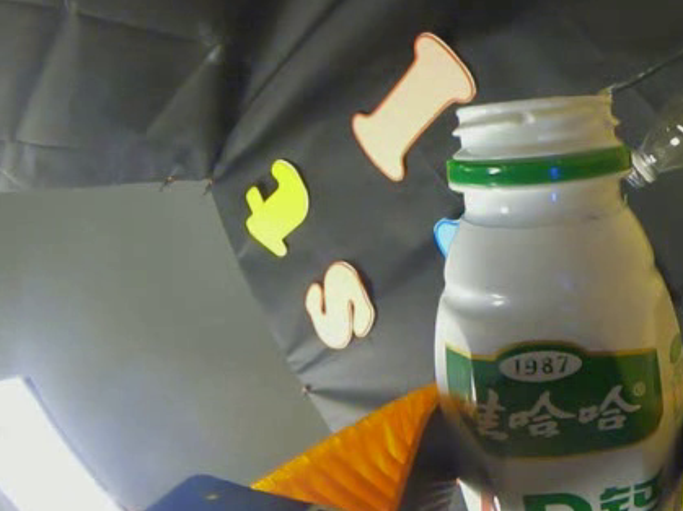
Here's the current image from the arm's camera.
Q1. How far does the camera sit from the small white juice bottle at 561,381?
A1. 0.09 m

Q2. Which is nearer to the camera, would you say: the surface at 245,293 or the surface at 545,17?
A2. the surface at 545,17

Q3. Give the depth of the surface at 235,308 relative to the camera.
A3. 1.53 m

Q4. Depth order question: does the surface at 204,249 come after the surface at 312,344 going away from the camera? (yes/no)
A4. yes

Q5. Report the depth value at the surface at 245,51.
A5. 1.03 m

